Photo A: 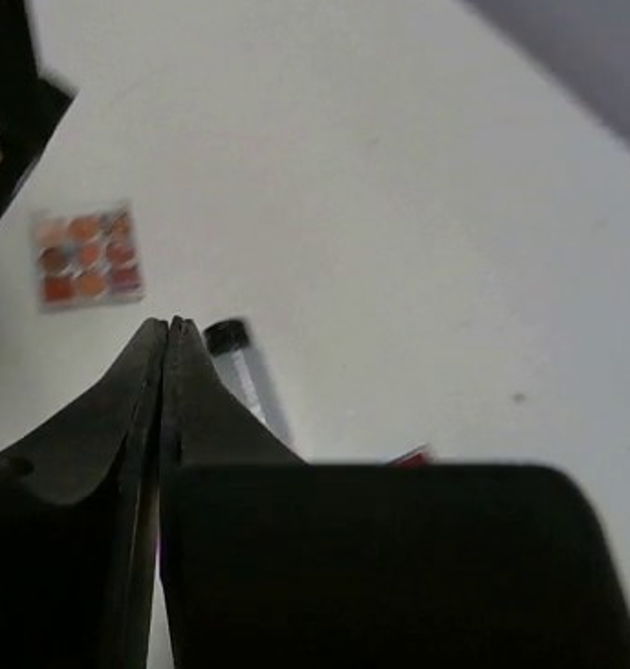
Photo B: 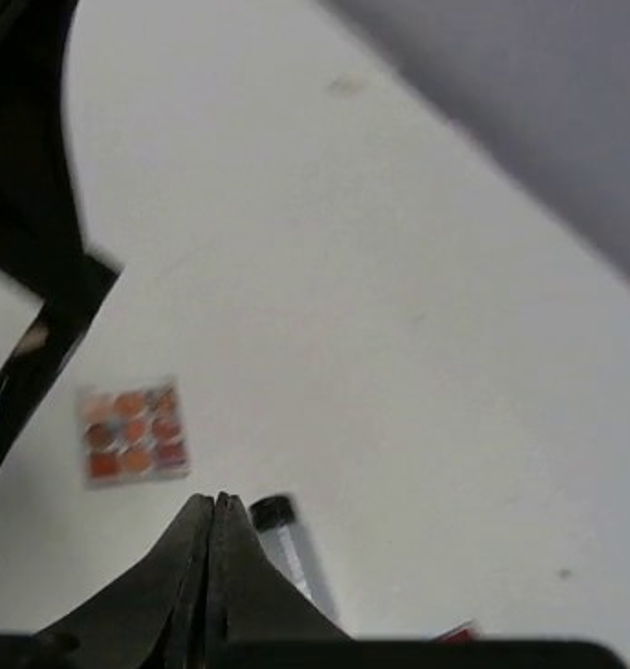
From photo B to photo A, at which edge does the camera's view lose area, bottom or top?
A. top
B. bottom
A.
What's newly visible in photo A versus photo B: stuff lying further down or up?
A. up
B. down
B.
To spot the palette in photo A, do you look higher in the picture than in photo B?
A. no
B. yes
B.
